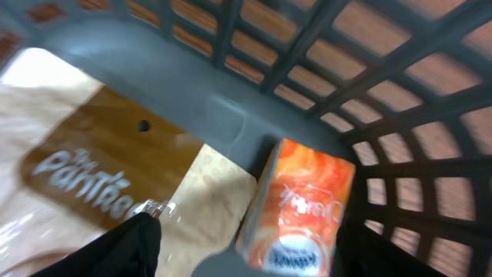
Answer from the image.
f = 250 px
remaining fingertip advance to the basket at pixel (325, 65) in cm? Tell me briefly. I'd say 5.4 cm.
how much do i slide the jaws over and up or down so they're lined up on the basket
In cm, please. Tell me briefly. Slide 3.9 cm to the right and 5.1 cm up.
